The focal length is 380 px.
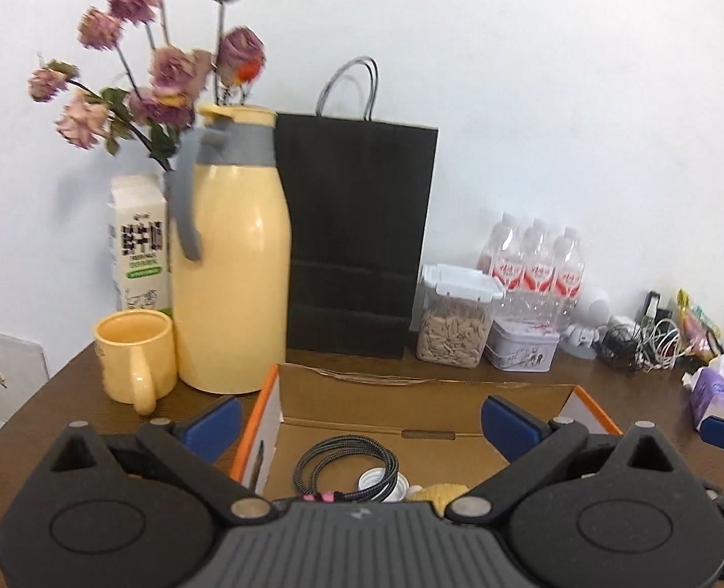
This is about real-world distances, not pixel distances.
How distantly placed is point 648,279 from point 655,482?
32.93 inches

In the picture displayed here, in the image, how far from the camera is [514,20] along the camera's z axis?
1.642 feet

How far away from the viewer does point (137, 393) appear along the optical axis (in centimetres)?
30.6

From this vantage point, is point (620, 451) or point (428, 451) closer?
point (620, 451)

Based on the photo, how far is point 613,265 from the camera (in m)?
0.65

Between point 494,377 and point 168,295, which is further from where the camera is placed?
point 494,377

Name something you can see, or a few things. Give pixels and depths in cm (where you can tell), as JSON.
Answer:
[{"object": "coiled black braided cable", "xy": [347, 466]}, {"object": "tin", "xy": [521, 350], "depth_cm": 53.8}, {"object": "black paper bag", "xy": [360, 231], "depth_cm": 50.4}, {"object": "yellow mug", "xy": [135, 355], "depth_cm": 32.4}, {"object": "yellow knitted toy", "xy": [441, 493]}, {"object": "seed container", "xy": [453, 322], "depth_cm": 52.4}]

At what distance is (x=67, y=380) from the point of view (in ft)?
1.17

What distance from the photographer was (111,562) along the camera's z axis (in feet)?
0.12

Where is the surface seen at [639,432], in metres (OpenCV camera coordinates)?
(0.074, 0.036, 0.075)

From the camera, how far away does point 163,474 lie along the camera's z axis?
72 millimetres

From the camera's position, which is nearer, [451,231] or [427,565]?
[427,565]

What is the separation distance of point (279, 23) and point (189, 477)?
66.3 cm

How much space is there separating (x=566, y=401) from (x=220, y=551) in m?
0.42

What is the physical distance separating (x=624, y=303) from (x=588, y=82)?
1.521 ft

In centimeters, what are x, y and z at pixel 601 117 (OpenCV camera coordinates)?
(45.4, -34.1, 55.5)

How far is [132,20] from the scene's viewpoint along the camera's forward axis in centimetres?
28.8

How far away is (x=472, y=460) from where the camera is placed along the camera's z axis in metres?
0.35
